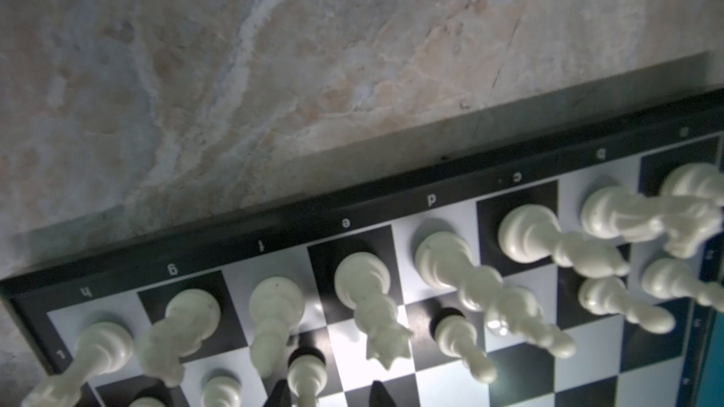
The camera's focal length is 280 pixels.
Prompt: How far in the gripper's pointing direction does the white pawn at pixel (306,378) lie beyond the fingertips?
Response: 10 millimetres or so.

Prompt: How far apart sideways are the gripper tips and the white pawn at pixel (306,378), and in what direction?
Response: 8 millimetres to the left to line up with the white pawn at pixel (306,378).

